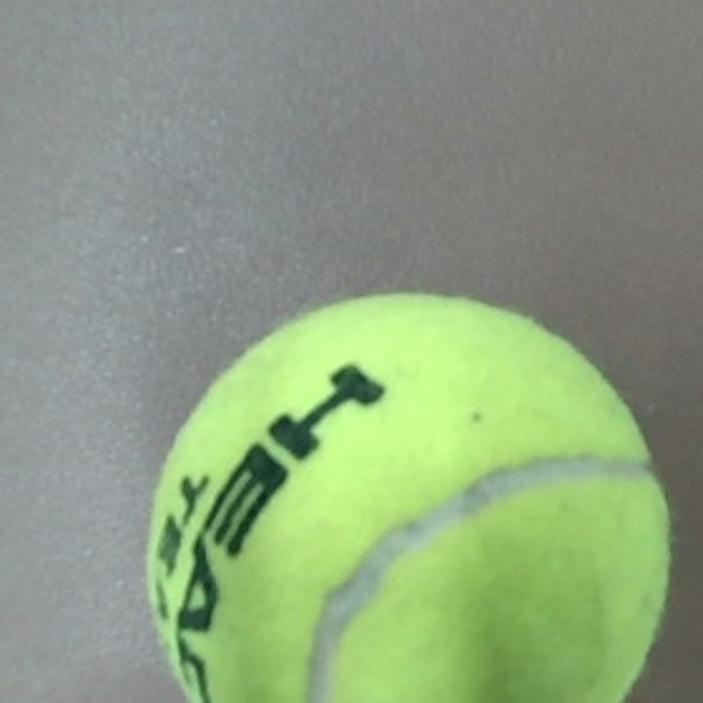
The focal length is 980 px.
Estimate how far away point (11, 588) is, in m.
0.151
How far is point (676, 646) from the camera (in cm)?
15.9
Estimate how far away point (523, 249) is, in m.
0.154
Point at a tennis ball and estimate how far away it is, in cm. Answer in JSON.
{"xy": [413, 531], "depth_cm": 10.0}
